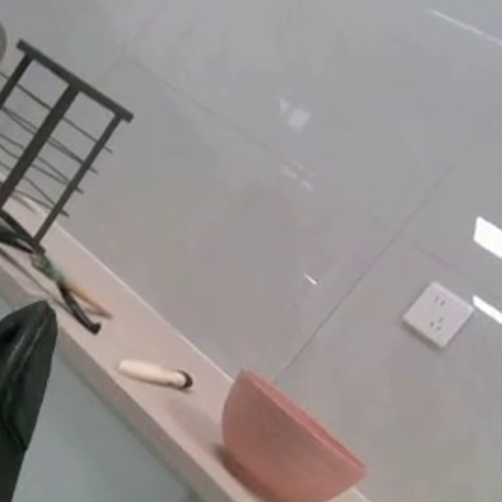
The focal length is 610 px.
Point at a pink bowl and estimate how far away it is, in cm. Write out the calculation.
Position in the image: (288, 460)
Endpoints: (225, 405), (333, 497)
Apparent size = sqrt((333 - 225)**2 + (497 - 405)**2) = 142 px
True size ~ 12.1 cm
Distance from the camera = focal length * true size / apparent size = 610 * 12.1 / 142 = 52.0 cm
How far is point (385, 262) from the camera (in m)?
1.067
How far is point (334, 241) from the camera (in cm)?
111.3
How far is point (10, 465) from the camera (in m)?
0.099
